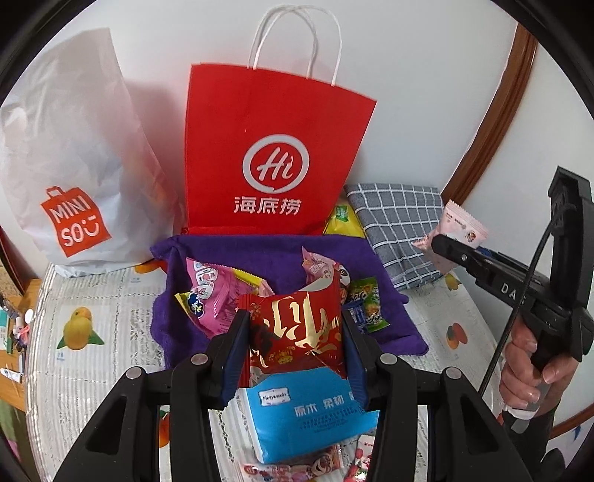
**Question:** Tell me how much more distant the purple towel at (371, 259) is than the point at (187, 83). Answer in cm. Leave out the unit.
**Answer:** 16.1

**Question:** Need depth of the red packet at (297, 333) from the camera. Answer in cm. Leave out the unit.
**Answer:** 9.5

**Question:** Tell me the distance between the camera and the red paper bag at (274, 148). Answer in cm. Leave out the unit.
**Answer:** 24.6

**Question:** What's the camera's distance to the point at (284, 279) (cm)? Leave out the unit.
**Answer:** 33.8

